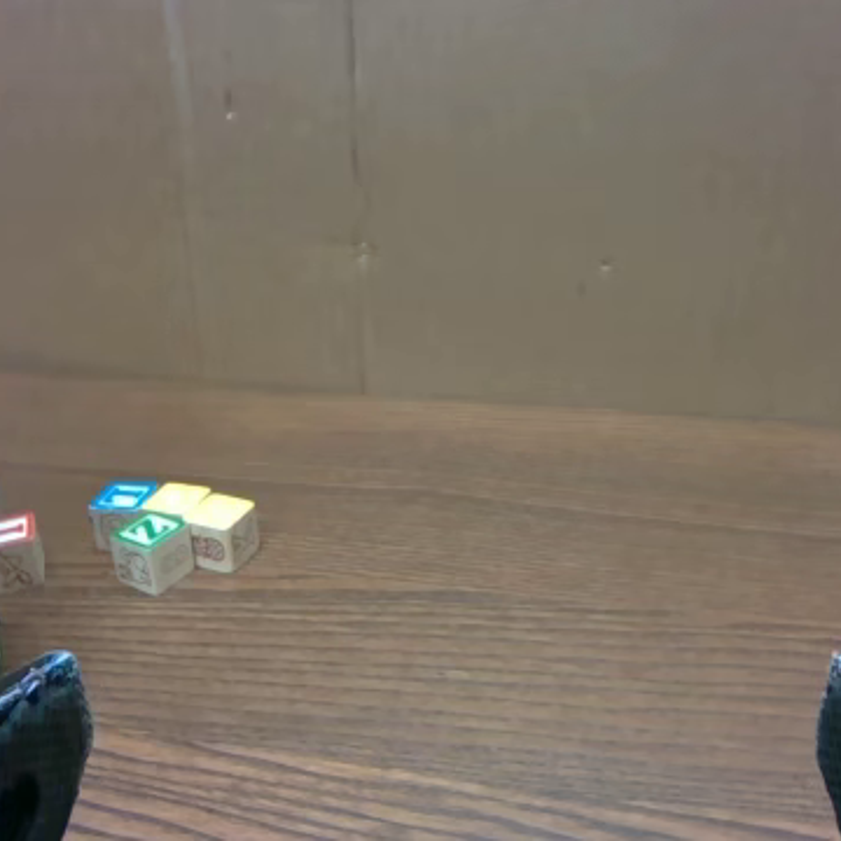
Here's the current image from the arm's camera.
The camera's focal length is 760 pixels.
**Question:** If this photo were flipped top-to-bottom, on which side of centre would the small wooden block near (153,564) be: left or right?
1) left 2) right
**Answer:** 1)

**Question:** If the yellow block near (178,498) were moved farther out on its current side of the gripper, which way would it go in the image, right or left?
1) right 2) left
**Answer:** 2)

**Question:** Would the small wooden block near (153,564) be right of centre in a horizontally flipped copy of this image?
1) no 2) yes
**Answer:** 2)

